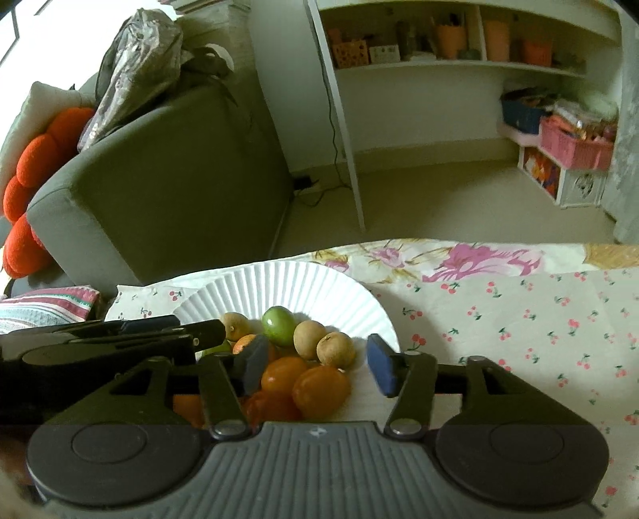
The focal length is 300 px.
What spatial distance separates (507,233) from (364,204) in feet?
1.567

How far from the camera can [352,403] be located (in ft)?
0.570

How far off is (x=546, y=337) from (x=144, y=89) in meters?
0.657

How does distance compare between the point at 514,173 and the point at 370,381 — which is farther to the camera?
the point at 514,173

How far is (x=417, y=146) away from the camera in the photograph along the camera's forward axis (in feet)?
3.404

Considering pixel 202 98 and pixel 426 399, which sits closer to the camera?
pixel 426 399

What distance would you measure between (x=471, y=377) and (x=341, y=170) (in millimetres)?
1053

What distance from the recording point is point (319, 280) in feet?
0.796

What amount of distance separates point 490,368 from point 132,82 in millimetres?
587

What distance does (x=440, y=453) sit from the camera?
0.046 m

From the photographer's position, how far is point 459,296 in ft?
0.799

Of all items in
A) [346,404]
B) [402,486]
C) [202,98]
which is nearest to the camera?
[402,486]

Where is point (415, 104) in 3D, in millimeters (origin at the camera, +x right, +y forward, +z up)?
(361, 925, 613)

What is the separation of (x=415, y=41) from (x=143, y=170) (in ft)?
2.875

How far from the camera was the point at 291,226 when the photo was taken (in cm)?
96.0

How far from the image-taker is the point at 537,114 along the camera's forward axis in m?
0.684

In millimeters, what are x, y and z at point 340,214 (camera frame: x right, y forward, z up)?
(76, 952, 185)

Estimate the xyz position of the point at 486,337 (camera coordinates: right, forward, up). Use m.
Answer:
(0.137, 0.210, -0.054)

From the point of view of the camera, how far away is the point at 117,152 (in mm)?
298

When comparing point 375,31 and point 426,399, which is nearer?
point 426,399

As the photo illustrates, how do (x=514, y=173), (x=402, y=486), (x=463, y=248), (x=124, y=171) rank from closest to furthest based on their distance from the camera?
1. (x=402, y=486)
2. (x=463, y=248)
3. (x=124, y=171)
4. (x=514, y=173)

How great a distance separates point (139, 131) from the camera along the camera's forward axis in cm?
33.6

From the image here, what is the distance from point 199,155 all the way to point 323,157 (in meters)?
0.655
